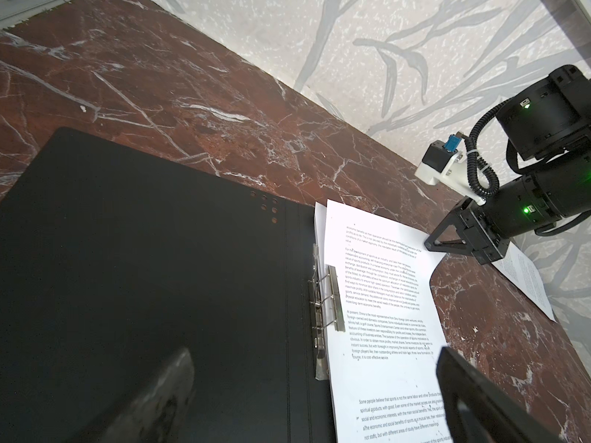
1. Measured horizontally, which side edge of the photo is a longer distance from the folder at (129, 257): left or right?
right
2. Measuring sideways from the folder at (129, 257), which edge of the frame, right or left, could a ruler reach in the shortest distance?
left
